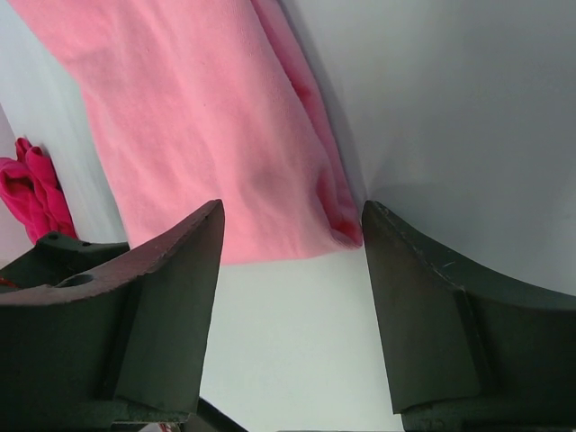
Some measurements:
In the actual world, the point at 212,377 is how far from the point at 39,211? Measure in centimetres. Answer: 38.2 centimetres
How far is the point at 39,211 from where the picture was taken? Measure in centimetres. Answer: 48.9 centimetres
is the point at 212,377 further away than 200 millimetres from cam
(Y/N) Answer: Y
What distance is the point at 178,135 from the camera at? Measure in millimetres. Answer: 193 millimetres
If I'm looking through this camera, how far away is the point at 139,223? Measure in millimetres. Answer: 252 millimetres
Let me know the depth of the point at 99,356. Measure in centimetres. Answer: 6.3 centimetres
